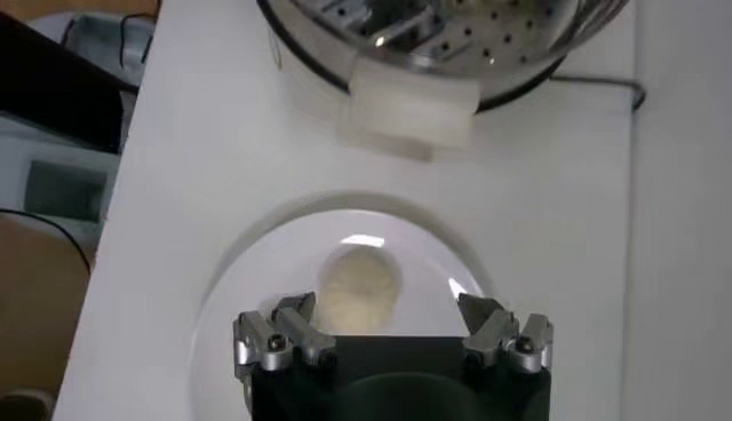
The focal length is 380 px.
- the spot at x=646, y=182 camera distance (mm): 447
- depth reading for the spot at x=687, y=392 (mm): 365
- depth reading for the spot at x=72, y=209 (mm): 840
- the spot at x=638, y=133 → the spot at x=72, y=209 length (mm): 1078
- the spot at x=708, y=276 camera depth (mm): 365
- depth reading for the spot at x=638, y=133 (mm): 455
